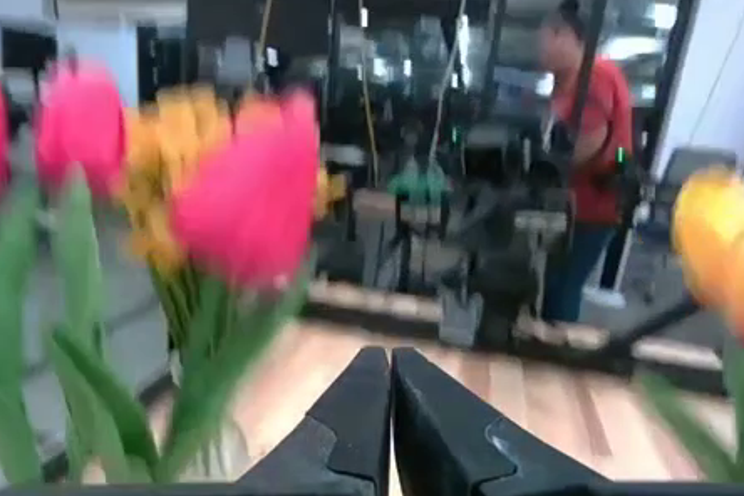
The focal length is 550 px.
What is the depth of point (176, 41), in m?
4.94
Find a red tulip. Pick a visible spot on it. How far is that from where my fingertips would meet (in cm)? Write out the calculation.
Where the fingertips would meet: at (389, 375), depth ≈ 11.0 cm
Red tulip: at (82, 113), depth ≈ 19.8 cm
Ahead = object depth - fingertip depth = 19.8 - 11.0 = 8.8 cm
Right of the fingertips ≈ -10.4 cm
Down from the fingertips ≈ -8.0 cm
Straight-line distance = √(ahead² + right² + down²) = √(8.8² + (-10.4)² + (-8.0)²) = 15.8 cm
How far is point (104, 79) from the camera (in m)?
0.20
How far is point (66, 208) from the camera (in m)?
0.19
